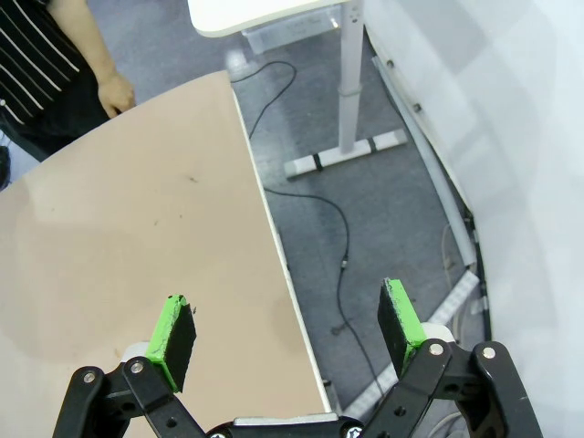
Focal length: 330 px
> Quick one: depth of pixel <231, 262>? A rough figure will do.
0.36 metres
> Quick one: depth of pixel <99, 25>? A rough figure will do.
1.89 metres
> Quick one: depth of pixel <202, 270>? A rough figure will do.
0.36 metres
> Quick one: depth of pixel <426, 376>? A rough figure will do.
0.08 metres
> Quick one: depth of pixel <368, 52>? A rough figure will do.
1.50 metres
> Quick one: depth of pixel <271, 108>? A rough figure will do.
1.46 metres
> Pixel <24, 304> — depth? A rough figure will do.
0.38 metres
